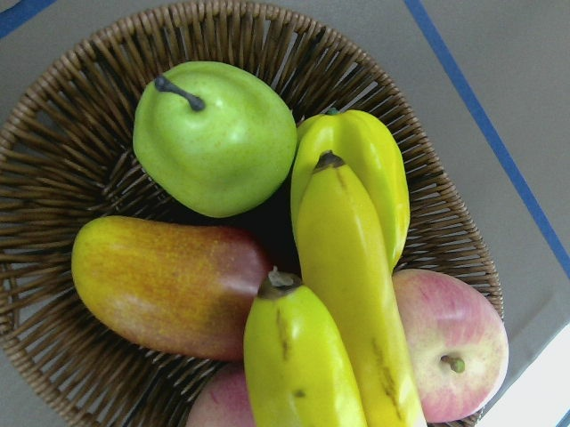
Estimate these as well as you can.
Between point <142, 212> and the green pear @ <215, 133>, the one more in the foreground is the green pear @ <215, 133>.
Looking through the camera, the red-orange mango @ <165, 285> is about 7 in away.
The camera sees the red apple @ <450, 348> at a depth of 8 in.
